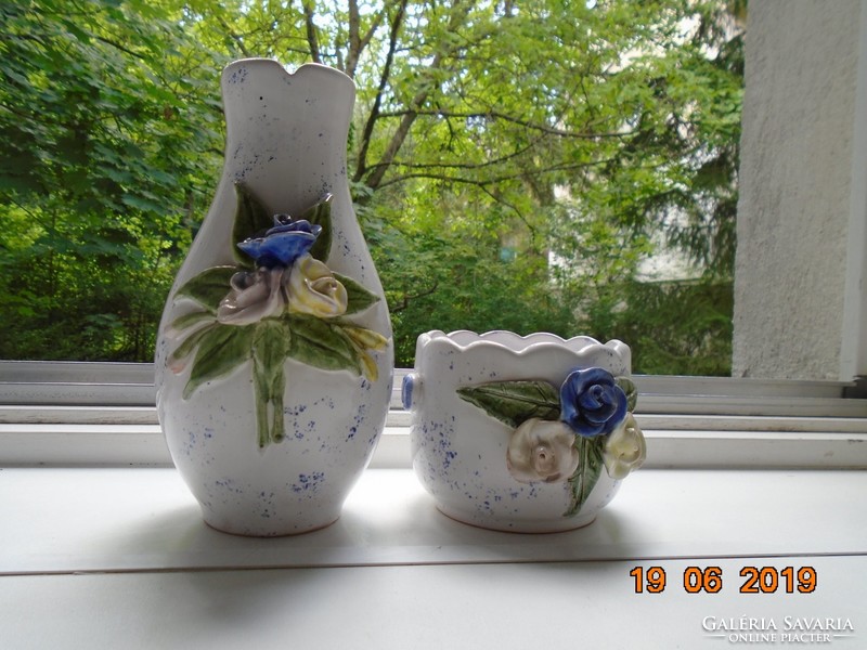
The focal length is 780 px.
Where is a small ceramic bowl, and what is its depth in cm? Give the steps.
Pixel: (522, 427)
Endpoints: (403, 403), (644, 446)
Size in the image = √((644 - 403)² + (446 - 403)²) = 245 px
True size ≈ 11.5 cm
Depth = focal length · true size / size in the image = 780 · 11.5 / 245 = 36.6 cm
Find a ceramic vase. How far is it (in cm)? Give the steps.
Pixel: (276, 316)
Endpoints: (263, 534), (286, 73)
Size in the image = √((286 - 263)² + (534 - 73)²) = 462 px
True size ≈ 20.4 cm
Depth = focal length · true size / size in the image = 780 · 20.4 / 462 = 34.4 cm
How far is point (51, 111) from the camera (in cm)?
51.2
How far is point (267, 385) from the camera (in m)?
0.331
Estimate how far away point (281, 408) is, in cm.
33.5
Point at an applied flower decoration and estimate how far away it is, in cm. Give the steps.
Pixel: (273, 311)
Endpoints: (189, 398), (330, 196)
Size in the image = √((330 - 189)² + (398 - 196)²) = 246 px
True size ≈ 10.4 cm
Depth = focal length · true size / size in the image = 780 · 10.4 / 246 = 33.0 cm
